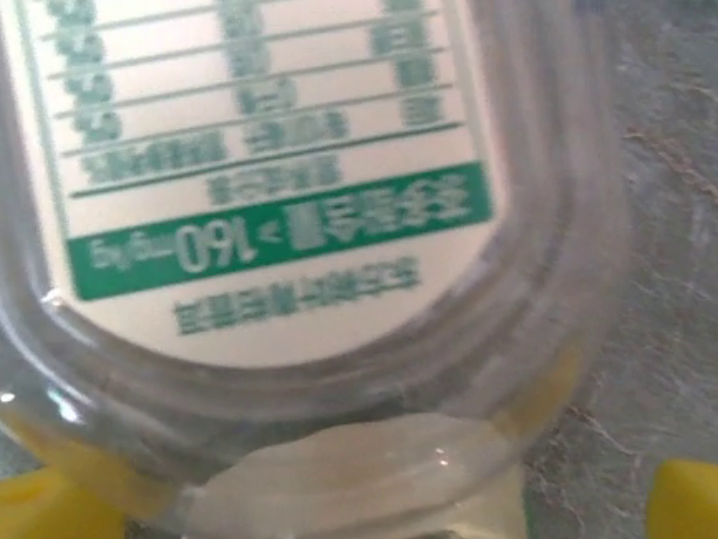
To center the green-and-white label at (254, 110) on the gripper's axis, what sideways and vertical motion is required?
Left by 0.9 centimeters, up by 6.2 centimeters
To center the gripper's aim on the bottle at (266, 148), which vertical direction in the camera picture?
Up
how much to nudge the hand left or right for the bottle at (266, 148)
Left by 0.8 centimeters
